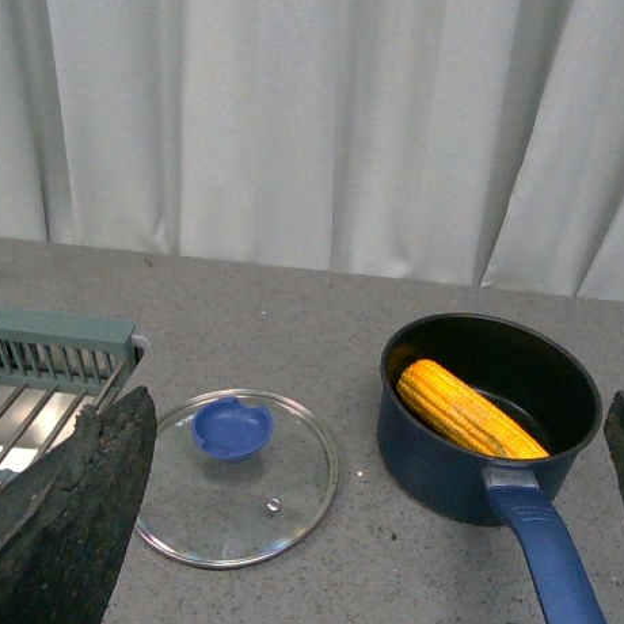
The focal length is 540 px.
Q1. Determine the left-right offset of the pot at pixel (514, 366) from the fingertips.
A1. The arm's lateral step to align the jaws with the pot at pixel (514, 366) is 16.4 cm to the right.

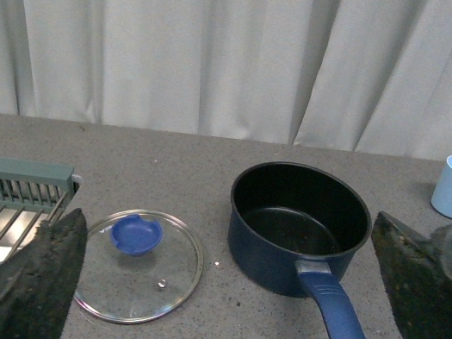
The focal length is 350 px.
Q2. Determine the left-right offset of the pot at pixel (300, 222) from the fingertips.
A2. The arm's lateral step to align the jaws with the pot at pixel (300, 222) is 14.6 cm to the right.

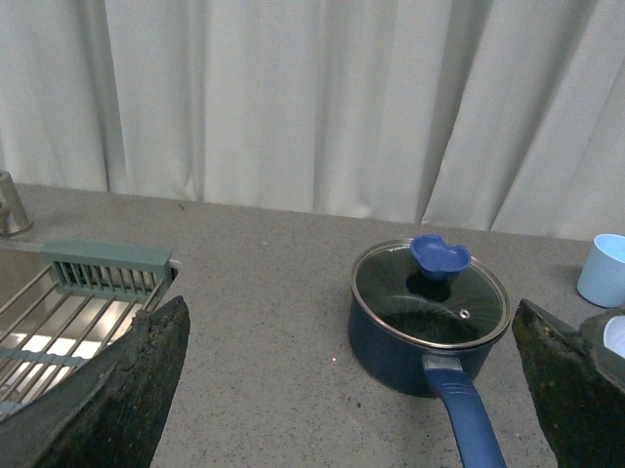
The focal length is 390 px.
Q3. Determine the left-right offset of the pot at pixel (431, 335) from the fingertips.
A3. The arm's lateral step to align the jaws with the pot at pixel (431, 335) is 10.1 cm to the right.

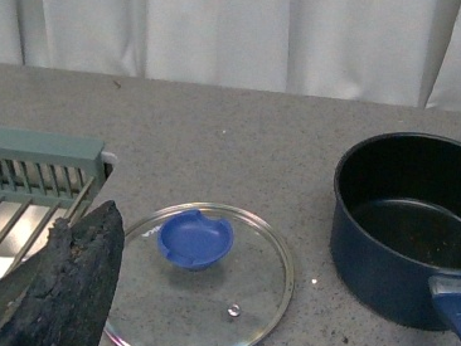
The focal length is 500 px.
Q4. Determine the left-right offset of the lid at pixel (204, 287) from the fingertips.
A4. The arm's lateral step to align the jaws with the lid at pixel (204, 287) is 7.5 cm to the left.

